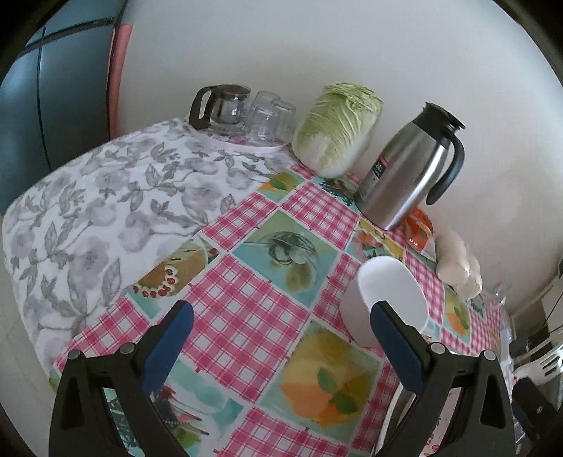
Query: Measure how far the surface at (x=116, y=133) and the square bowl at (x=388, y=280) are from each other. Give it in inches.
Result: 66.2
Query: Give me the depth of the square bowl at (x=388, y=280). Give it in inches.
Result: 10.4
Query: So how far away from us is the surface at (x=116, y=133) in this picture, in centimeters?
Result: 102.3
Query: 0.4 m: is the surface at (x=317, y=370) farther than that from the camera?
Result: No.
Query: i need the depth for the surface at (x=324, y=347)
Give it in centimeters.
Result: 22.0
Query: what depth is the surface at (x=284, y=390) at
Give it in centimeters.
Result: 17.7
